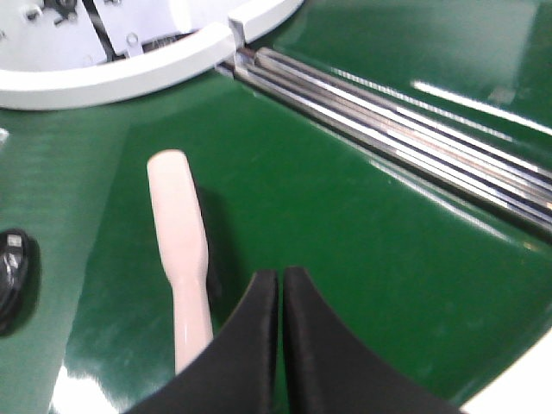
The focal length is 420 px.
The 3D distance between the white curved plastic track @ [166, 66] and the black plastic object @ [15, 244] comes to 28.5 cm.
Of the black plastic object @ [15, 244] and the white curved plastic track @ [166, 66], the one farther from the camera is the white curved plastic track.
